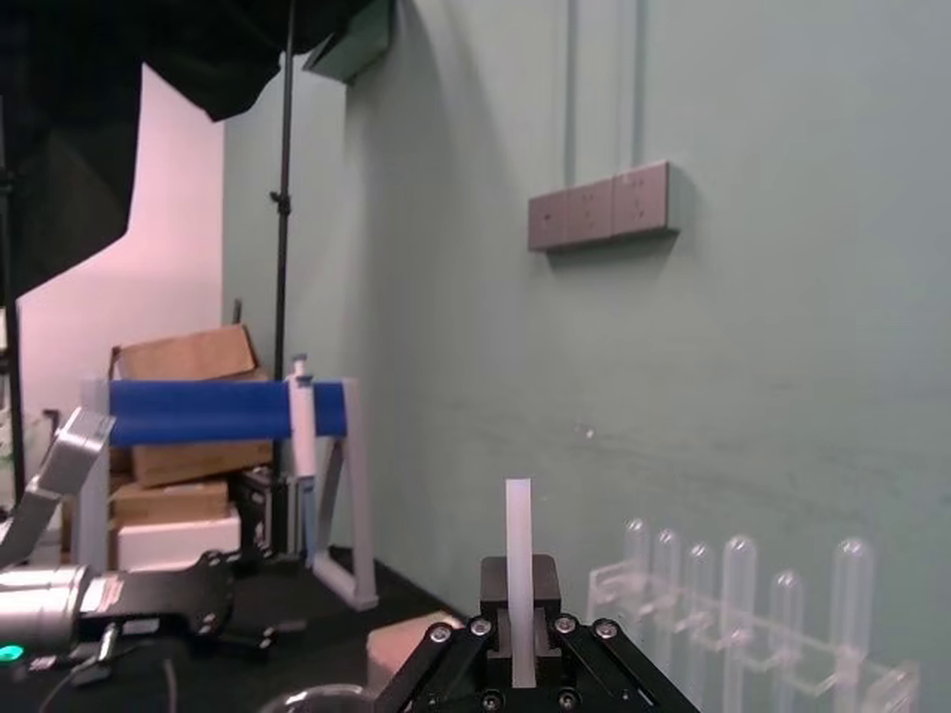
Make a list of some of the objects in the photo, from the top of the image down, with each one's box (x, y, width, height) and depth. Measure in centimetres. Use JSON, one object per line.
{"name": "wall power socket", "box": [528, 162, 151, 89], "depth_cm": 80.4}
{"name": "brown cardboard box", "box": [113, 325, 159, 162], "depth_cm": 179.2}
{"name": "small cardboard box", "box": [117, 325, 142, 55], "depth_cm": 179.5}
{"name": "brown cardboard box", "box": [111, 481, 118, 46], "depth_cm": 166.0}
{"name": "white box", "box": [116, 508, 125, 64], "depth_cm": 163.2}
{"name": "clear test tube rack", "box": [587, 520, 333, 193], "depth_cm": 29.7}

